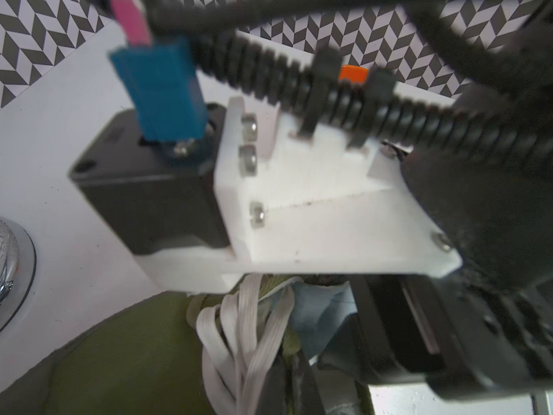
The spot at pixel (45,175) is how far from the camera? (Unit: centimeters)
28.3
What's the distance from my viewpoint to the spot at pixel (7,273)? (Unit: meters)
0.211
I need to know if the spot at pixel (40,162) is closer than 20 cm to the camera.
no
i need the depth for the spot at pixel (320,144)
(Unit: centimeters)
6.2
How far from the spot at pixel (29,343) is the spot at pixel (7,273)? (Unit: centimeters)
6.5
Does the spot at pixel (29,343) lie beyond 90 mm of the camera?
yes
